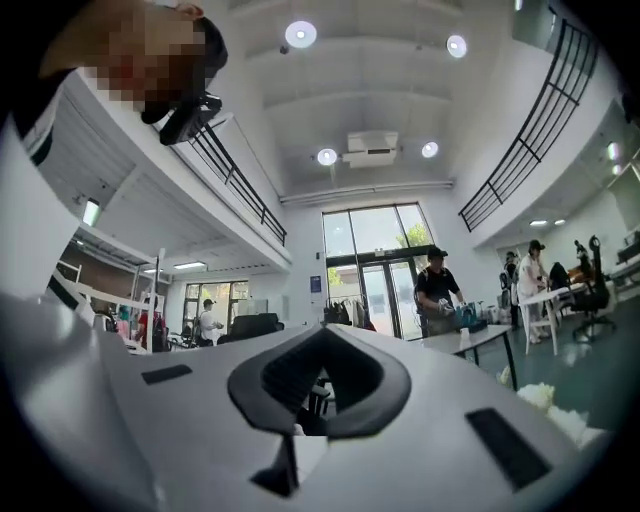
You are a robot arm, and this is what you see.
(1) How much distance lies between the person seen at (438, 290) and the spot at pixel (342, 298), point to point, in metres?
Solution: 2.46
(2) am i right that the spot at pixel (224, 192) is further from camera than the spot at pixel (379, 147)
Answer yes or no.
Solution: no
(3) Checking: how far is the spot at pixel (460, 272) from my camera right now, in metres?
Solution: 3.15
